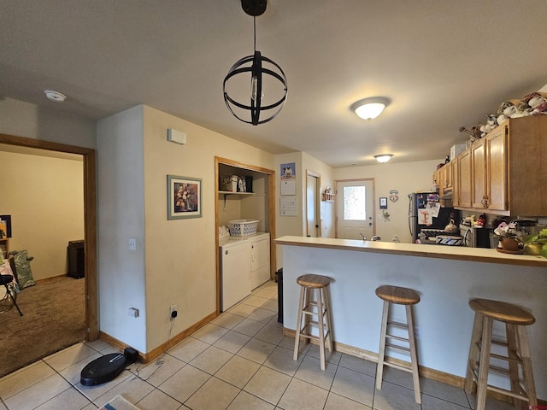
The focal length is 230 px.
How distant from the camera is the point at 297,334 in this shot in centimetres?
209

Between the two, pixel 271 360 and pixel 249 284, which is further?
pixel 249 284

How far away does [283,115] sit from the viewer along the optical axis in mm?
2430

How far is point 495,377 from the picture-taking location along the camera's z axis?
1.67 metres

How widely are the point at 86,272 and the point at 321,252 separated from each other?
2517 mm

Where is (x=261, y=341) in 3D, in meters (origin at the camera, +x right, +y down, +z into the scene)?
(-0.12, 1.42, 2.37)

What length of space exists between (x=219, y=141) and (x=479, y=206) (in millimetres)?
2945

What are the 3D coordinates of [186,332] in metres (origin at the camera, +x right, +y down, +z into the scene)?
(-0.95, 1.40, 2.48)

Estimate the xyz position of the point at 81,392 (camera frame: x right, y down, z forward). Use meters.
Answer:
(-1.48, 1.44, 1.75)

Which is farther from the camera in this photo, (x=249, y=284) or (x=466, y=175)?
(x=249, y=284)

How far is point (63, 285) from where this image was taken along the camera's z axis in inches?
160

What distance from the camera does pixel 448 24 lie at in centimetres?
117

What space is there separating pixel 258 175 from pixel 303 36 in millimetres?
3277

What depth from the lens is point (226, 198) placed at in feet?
14.1

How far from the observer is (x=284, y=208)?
4.20 meters

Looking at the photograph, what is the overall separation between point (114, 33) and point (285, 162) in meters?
3.20

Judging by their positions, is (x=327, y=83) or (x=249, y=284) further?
(x=249, y=284)

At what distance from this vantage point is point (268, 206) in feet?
13.9

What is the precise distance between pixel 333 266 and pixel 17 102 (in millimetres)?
3135

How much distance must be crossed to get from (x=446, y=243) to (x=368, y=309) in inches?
74.2

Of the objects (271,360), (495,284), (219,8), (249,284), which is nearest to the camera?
(219,8)

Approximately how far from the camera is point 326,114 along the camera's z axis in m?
2.39

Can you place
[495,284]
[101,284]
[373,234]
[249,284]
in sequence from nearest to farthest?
1. [495,284]
2. [101,284]
3. [249,284]
4. [373,234]
